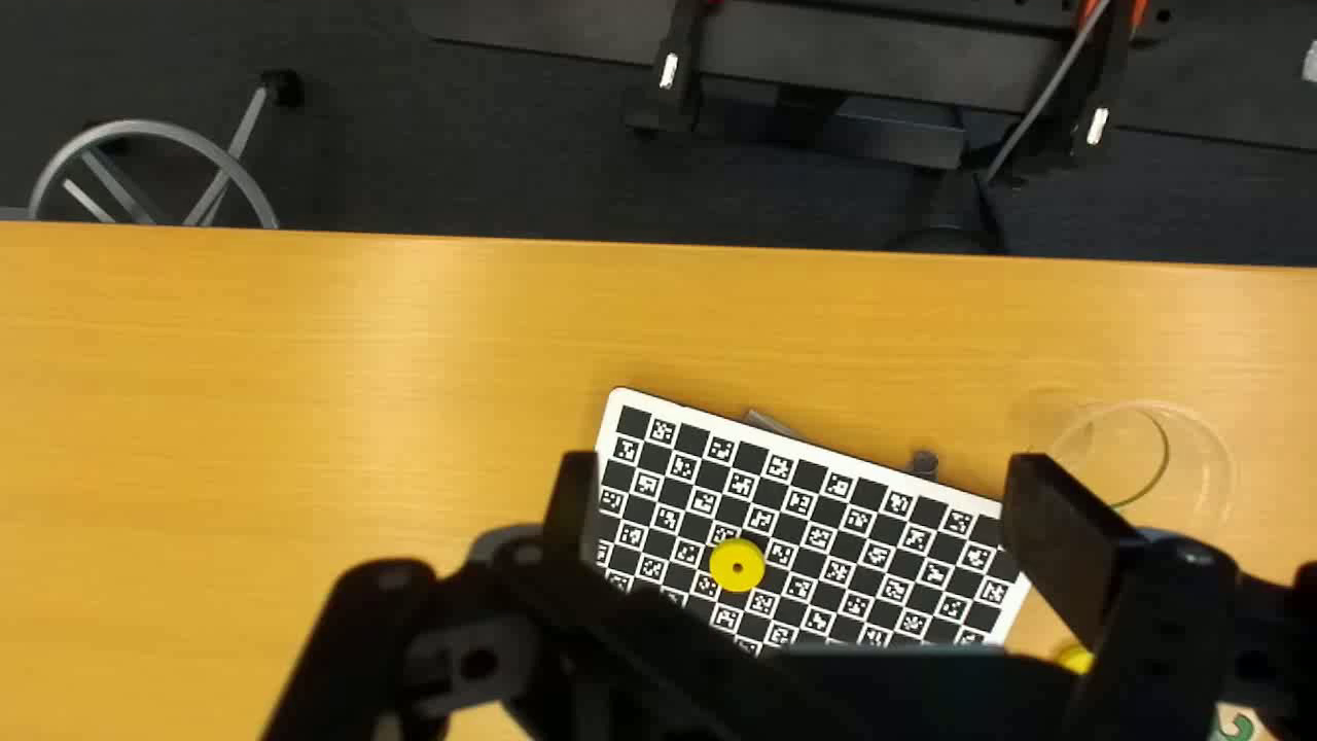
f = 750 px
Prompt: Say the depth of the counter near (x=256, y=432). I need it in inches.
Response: 21.8 in.

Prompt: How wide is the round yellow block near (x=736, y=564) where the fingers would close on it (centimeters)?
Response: 3.8 cm.

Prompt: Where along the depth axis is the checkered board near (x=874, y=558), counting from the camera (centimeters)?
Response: 50.4 cm.

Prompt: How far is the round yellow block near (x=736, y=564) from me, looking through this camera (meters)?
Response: 0.511 m.

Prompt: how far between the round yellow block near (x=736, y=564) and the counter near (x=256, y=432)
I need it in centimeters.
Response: 36.0 cm.

